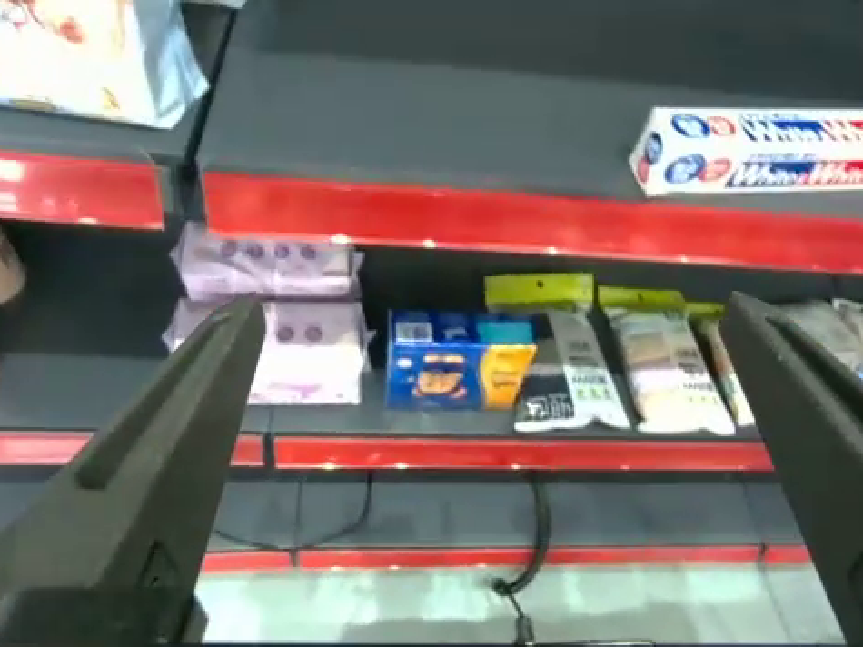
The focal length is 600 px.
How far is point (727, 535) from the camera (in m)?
1.154
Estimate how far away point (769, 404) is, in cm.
11.3
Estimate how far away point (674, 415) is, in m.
0.769
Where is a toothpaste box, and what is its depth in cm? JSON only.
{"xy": [709, 151], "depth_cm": 38.0}
